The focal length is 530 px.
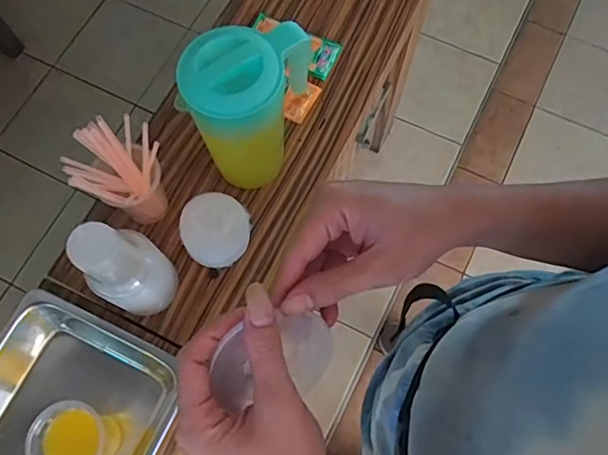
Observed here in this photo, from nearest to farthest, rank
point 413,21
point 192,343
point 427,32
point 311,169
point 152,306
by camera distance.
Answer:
point 192,343 → point 152,306 → point 311,169 → point 413,21 → point 427,32

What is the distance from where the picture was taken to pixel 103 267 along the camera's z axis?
23.64 inches

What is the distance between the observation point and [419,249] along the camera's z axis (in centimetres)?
34.0

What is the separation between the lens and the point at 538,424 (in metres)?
0.28

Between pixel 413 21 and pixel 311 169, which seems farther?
pixel 413 21

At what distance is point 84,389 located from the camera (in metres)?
0.79

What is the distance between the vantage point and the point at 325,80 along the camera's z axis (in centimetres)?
86.9

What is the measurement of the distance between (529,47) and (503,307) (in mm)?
1528

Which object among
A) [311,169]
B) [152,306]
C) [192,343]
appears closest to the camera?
[192,343]

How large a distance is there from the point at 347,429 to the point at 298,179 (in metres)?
0.78

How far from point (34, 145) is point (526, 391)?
159.9cm

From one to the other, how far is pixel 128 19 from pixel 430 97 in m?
0.92

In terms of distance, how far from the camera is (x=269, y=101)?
1.955ft

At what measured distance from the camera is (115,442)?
0.70 metres

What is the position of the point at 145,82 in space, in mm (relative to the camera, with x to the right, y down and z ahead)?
(-455, -416, 1533)

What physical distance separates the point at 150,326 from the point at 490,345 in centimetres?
51.5

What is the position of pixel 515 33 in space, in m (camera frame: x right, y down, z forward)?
(0.666, -0.610, 1.678)

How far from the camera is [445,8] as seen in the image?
5.157 ft

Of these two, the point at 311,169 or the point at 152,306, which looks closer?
the point at 152,306

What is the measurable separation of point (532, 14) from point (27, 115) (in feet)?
5.14

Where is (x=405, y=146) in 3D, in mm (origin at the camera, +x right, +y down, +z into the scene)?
(279, -223, 1469)

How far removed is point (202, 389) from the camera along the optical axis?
31.6 centimetres

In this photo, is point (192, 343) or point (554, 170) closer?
point (192, 343)
